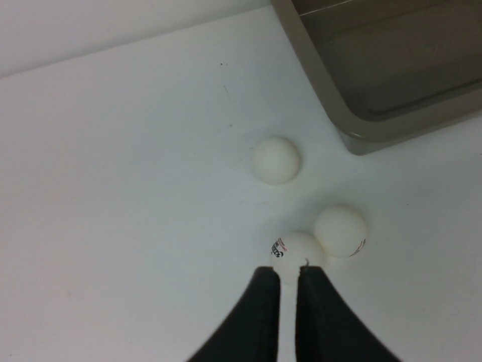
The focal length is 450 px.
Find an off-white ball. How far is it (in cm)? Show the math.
Pixel: (275, 159)
Edge pixels: (251, 160), (300, 160)
Size in the image = 300 − 251 = 49 px
True size ≈ 4.0 cm
Depth = focal length × true size / size in the image = 450 × 4.0 / 49 = 36.7 cm
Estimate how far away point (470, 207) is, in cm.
38.2
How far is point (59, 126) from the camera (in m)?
0.41
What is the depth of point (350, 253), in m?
0.34
